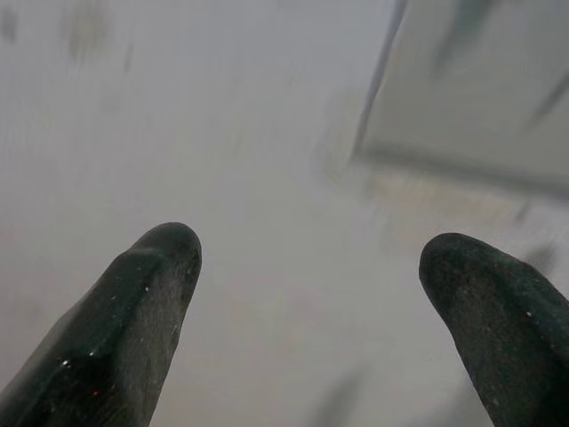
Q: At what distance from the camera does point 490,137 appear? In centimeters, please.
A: 17.4 cm
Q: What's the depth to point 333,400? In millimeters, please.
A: 260 mm
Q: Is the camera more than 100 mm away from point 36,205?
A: Yes
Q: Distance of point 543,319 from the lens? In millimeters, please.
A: 61 mm
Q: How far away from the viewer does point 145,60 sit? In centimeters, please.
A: 18.2 cm
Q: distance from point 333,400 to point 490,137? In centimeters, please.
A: 20.4 cm
